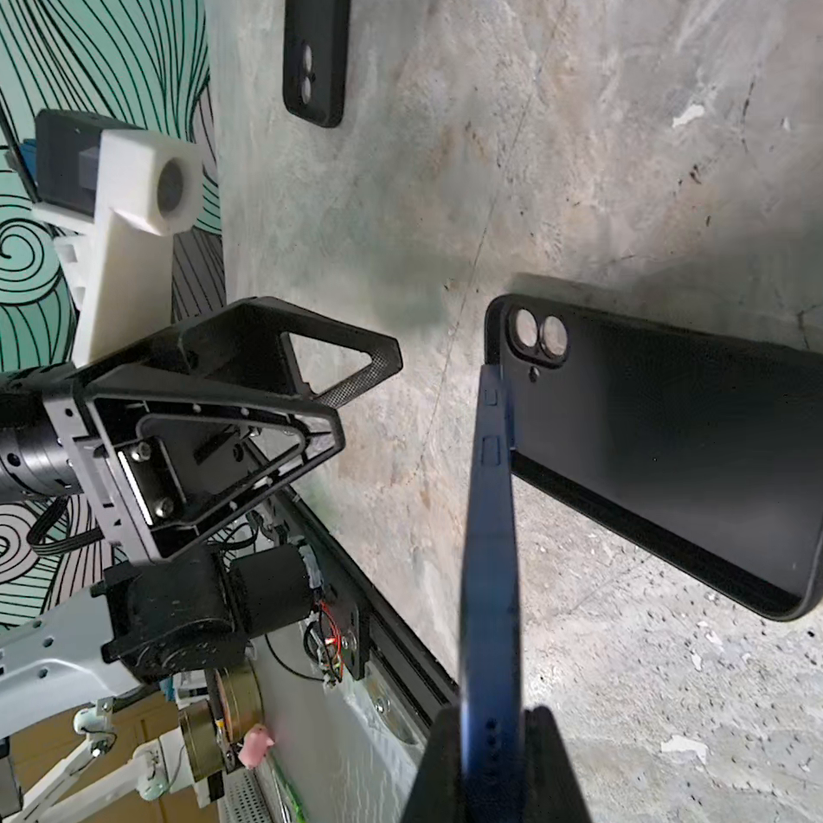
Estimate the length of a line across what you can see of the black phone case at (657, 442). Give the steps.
Real size ~ 7.5 cm
Opposite edges: (634, 542), (684, 330)
Apparent size = sqrt((684 - 634)**2 + (542 - 330)**2) = 218 px
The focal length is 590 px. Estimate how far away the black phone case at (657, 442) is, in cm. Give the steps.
Depth = focal length * real size / apparent size = 590 * 7.5 / 218 = 20.3 cm
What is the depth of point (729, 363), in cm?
17.7
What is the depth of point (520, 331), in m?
0.256
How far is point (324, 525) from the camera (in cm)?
50.1
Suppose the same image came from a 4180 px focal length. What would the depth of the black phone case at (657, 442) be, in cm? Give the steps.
Depth = focal length * real size / apparent size = 4180 * 7.5 / 218 = 143.8 cm
